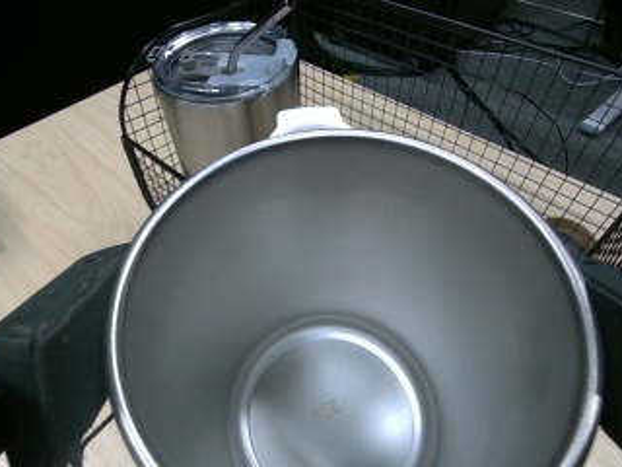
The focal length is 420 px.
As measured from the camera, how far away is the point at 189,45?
0.261 meters

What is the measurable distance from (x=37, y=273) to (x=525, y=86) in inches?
68.03

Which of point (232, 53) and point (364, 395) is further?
point (232, 53)

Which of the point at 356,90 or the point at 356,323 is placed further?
the point at 356,90

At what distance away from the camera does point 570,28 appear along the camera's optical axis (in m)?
1.803

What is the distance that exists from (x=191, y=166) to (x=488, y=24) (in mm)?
1875

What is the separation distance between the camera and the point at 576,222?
0.401m

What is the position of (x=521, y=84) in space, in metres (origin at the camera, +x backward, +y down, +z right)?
(-1.619, -0.562, 0.795)

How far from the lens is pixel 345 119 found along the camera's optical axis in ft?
1.684

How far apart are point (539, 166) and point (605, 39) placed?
169.4 cm

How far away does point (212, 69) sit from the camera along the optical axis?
0.258m

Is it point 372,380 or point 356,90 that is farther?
point 356,90

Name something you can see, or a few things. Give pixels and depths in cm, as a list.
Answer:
- tumbler (222, 88): 24.2 cm
- cup (350, 322): 10.5 cm

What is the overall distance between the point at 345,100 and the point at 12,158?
1.305ft

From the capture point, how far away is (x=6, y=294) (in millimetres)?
346

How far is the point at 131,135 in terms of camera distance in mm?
487

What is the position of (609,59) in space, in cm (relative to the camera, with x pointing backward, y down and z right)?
(-165.2, -66.7, 114.2)

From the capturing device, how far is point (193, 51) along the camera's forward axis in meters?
0.260
